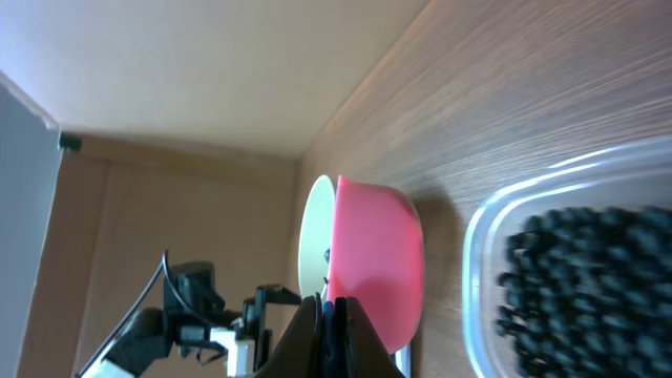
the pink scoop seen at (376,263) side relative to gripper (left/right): Right
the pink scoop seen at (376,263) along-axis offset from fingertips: 1.0 inches
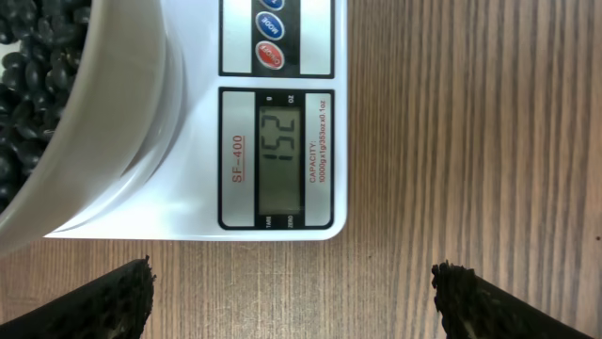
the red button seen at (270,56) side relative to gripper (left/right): Left
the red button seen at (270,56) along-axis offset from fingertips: 3.4 inches
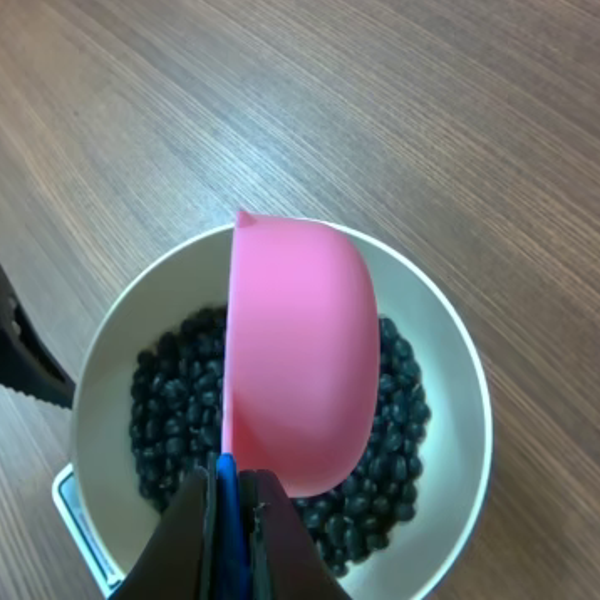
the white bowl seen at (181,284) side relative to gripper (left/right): Left
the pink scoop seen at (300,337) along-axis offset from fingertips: 1.4 inches
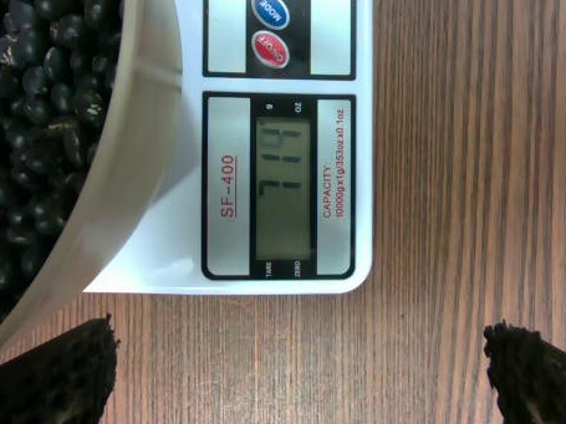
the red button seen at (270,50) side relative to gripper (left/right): Left
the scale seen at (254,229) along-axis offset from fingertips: 2.2 inches
